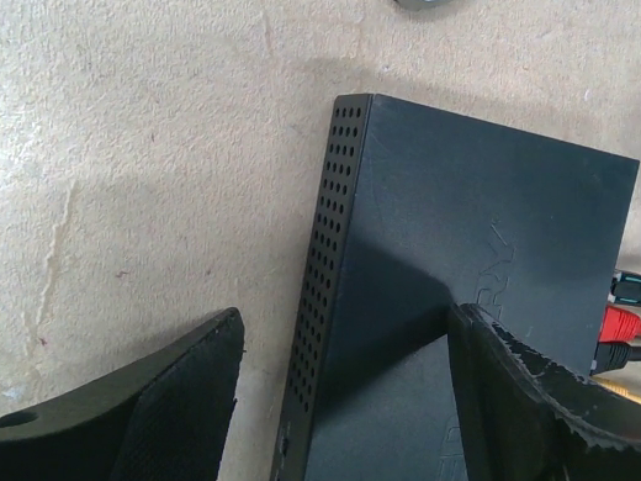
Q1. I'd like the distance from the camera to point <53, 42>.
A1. 0.127m.

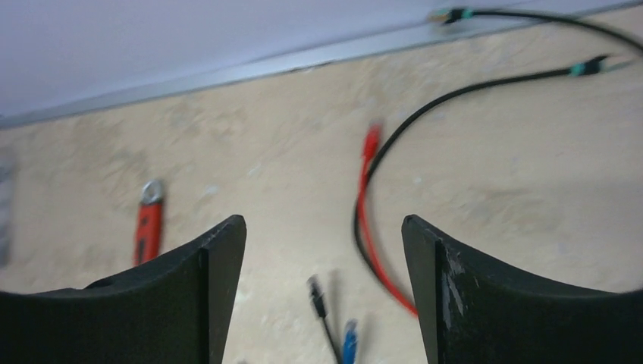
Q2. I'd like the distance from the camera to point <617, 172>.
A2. 0.275m.

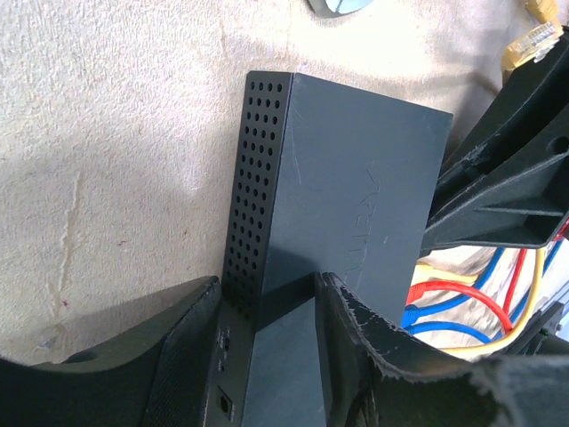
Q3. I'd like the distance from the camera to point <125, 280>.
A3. 0.127m.

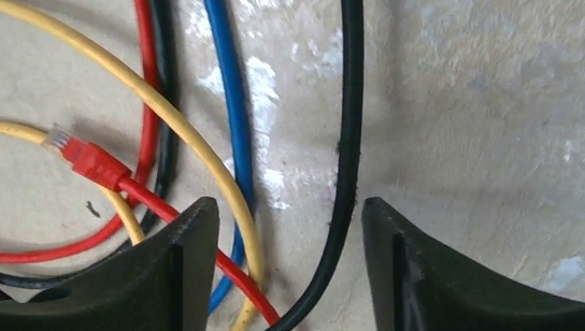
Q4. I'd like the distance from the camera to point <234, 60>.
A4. 0.157m.

